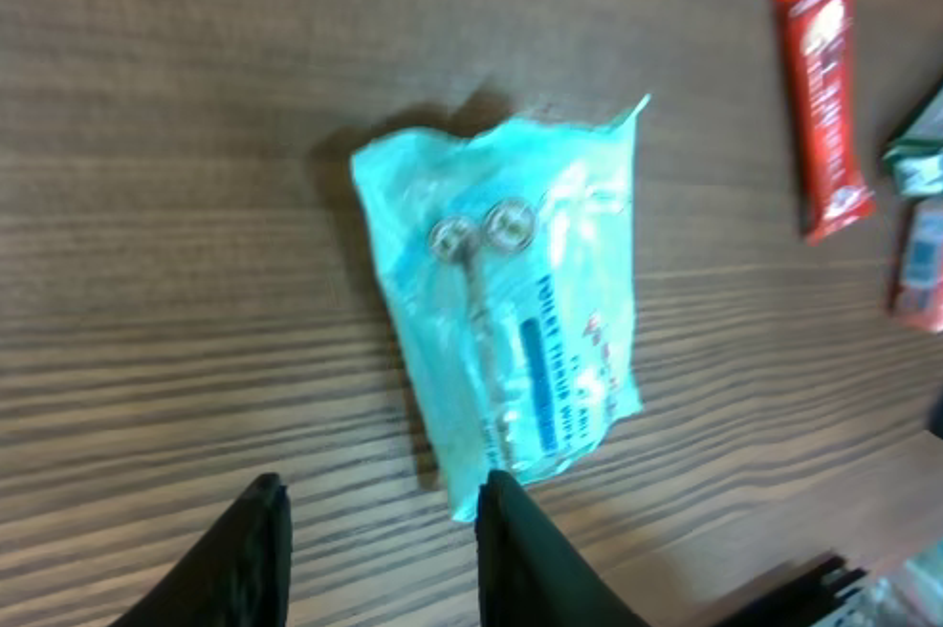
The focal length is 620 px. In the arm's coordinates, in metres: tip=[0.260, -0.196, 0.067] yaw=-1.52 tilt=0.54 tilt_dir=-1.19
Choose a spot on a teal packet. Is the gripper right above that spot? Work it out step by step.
Teal packet: at (498, 209)
Where the gripper would land: (230, 333)
Offset right in the picture ≈ 0.067 m
Offset up in the picture ≈ 0.033 m
Picture right, in the arm's axes = (cos(yaw), sin(yaw)) = (cos(-1.52), sin(-1.52)) = (0.051, -0.999)
Picture up, in the arm's axes = (-sin(yaw), cos(yaw)) = (0.999, 0.051)
Move = offset right * picture right + offset up * picture up = 0.067 * (0.051, -0.999) + 0.033 * (0.999, 0.051) = (0.036, -0.065) m
Goal = tip + move = (0.260, -0.196) + (0.036, -0.065) = (0.296, -0.261) m
Length of the move = sqrt(0.036^2 + (-0.065)^2) = 0.074 m
Lined up (within 0.02 m)? 0.074 >= 0.02, so no
